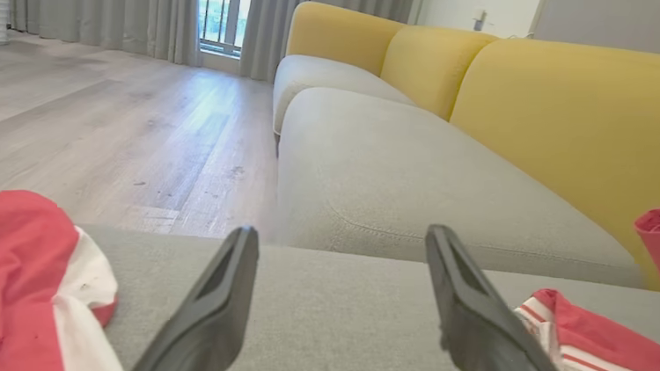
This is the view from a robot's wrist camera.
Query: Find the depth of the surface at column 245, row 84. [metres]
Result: 3.212
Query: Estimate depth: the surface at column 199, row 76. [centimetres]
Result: 308.5
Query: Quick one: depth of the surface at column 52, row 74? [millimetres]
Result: 2294
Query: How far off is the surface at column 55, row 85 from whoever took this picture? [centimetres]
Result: 208.8
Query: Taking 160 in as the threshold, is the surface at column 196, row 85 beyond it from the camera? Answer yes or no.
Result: No.
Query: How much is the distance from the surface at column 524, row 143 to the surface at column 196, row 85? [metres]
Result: 2.199
